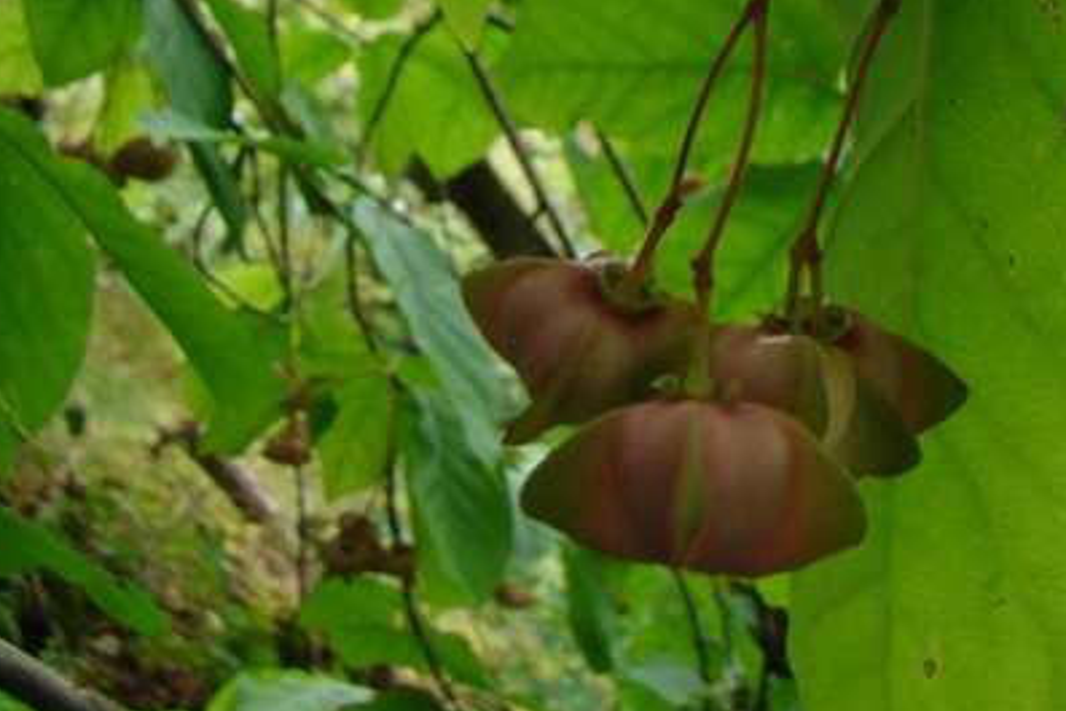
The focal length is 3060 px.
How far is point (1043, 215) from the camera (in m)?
0.22
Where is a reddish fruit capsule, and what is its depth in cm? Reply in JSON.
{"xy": [699, 489], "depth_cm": 19.4}
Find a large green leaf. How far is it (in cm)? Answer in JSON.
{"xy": [1019, 283], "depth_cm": 22.1}
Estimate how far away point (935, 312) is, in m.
0.22
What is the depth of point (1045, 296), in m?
0.22
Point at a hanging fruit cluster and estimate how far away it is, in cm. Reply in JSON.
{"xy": [691, 376], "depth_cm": 20.4}
